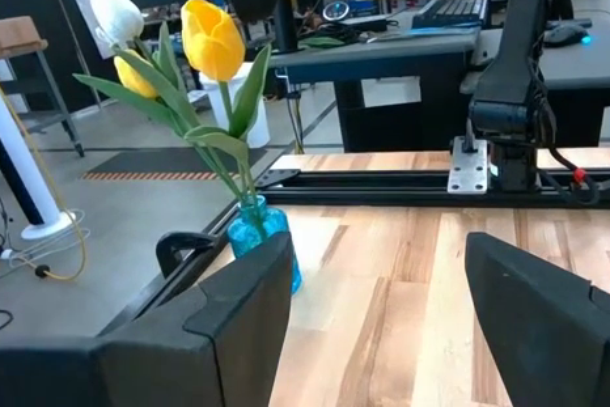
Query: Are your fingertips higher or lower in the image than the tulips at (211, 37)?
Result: lower
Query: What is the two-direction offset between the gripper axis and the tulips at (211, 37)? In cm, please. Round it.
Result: left 8 centimetres, up 5 centimetres
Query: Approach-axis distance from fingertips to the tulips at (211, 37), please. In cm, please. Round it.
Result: approximately 14 centimetres
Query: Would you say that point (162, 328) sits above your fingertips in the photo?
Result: no
